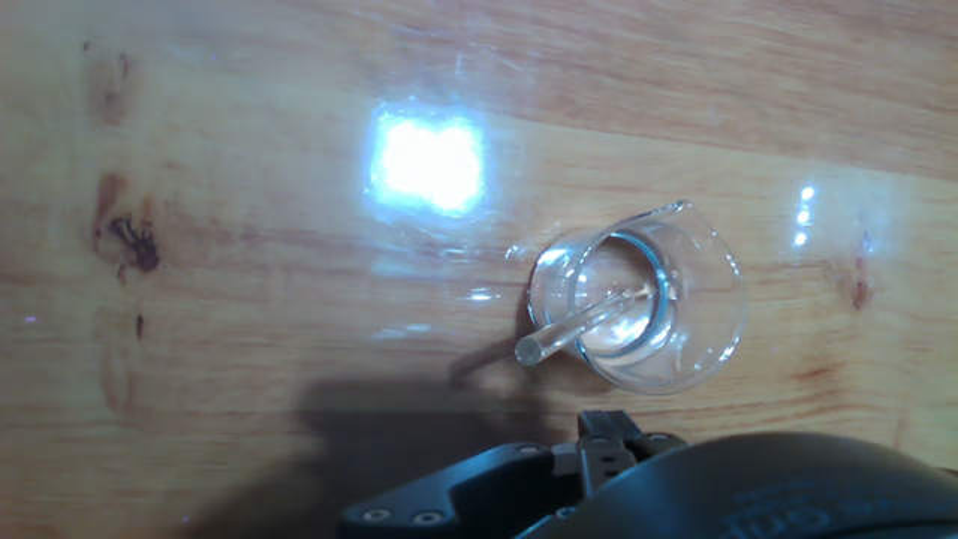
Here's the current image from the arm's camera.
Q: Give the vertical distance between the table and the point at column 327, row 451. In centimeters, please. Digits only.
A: 0.0
